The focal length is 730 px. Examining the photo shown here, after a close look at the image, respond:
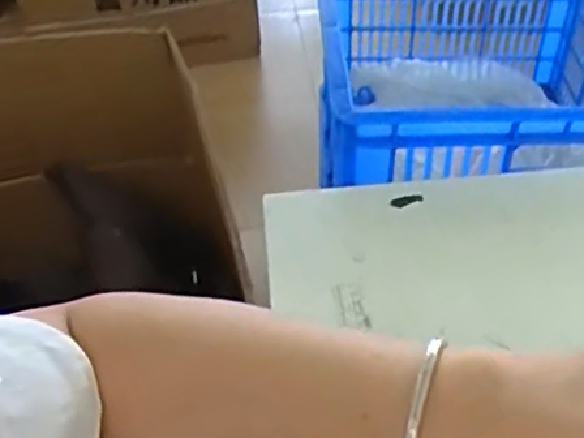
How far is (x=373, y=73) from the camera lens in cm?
132.4

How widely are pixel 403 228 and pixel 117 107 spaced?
666mm

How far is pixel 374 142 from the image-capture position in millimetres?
677

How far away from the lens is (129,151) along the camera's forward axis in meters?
1.234

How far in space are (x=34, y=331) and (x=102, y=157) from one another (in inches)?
35.56

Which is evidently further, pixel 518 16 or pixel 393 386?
pixel 518 16

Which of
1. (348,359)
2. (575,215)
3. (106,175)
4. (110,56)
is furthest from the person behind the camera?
(106,175)

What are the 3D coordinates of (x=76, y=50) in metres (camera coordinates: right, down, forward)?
(-0.295, -0.235, 1.061)

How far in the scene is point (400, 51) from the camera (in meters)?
1.305

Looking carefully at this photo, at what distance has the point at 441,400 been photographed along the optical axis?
0.267 meters

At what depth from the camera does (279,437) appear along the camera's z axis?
1.078 feet

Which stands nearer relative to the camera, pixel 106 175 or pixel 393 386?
pixel 393 386

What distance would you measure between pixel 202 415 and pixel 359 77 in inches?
41.80

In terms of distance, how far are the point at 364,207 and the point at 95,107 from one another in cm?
64.4

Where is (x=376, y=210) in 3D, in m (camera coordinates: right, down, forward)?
(0.074, -0.007, 0.638)

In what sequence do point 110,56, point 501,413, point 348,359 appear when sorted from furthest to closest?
point 110,56
point 348,359
point 501,413

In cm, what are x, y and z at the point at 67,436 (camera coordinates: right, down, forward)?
(-8.8, 8.6, 31.2)

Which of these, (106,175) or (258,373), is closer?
(258,373)

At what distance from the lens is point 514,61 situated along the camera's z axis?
1.311 meters

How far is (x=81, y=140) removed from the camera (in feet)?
3.874

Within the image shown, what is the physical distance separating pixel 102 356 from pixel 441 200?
0.380 m

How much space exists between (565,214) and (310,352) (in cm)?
41.3

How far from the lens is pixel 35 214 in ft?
4.080
